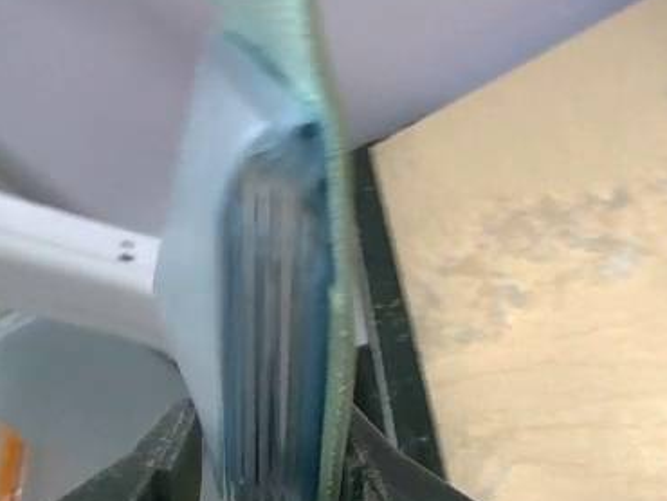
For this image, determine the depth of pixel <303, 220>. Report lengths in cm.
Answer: 9.5 cm
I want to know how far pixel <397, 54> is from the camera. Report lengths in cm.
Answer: 67.1 cm
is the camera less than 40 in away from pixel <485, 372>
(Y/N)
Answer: Y
